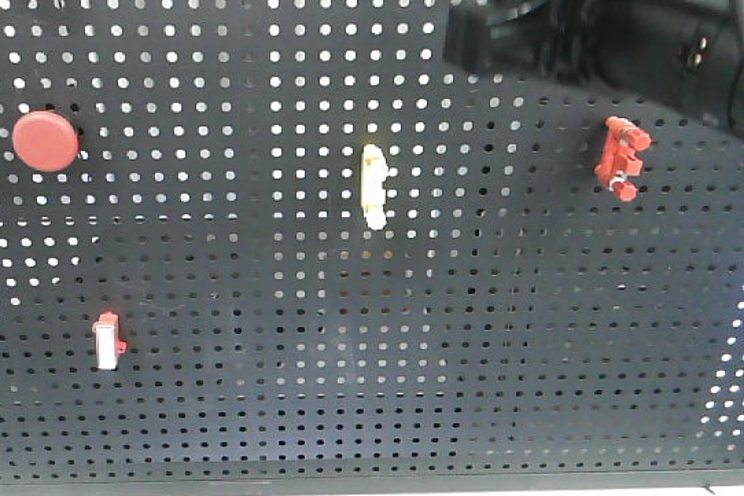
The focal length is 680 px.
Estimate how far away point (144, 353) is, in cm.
51.6
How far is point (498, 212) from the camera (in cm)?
47.3
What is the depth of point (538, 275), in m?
0.498
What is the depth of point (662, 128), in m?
0.453
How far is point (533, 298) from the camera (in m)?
0.505
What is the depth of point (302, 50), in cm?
41.8
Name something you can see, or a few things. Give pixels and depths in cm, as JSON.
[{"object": "black perforated pegboard panel", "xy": [158, 209], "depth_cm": 46.2}]
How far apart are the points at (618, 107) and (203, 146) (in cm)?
27.5
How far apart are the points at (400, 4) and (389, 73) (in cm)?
4.1
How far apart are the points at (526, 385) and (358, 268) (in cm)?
17.5
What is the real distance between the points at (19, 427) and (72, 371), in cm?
7.4
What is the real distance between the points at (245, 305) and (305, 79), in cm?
17.3
